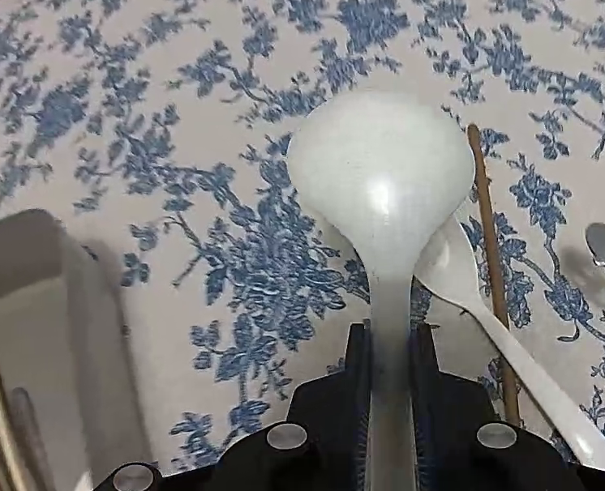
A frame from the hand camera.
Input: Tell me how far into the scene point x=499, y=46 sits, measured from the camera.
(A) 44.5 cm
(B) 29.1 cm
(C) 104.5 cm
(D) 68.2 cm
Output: B
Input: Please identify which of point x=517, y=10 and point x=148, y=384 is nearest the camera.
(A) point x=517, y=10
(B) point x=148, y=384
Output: B
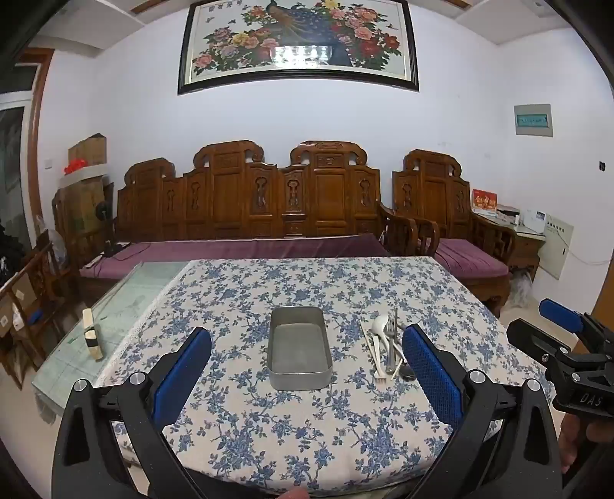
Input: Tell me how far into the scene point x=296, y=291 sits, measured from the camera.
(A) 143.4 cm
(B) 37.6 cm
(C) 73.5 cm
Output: C
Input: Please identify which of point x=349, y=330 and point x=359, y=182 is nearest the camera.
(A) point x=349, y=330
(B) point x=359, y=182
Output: A
